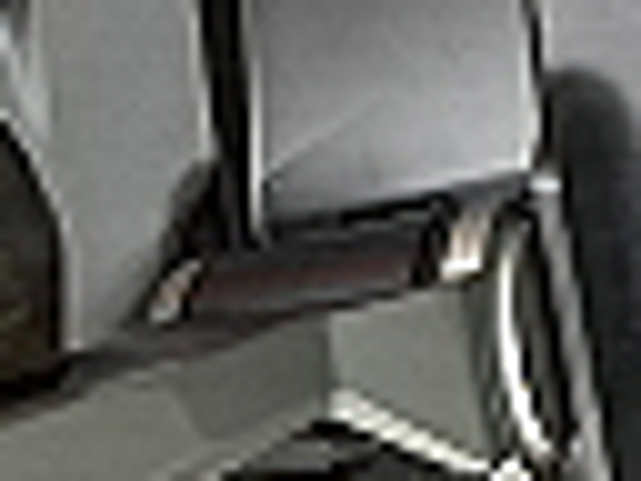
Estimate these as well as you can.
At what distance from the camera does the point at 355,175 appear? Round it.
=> roughly 51 cm
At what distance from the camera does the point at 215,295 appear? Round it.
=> roughly 40 cm
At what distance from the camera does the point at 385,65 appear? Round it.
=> roughly 50 cm
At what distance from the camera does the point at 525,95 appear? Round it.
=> roughly 45 cm
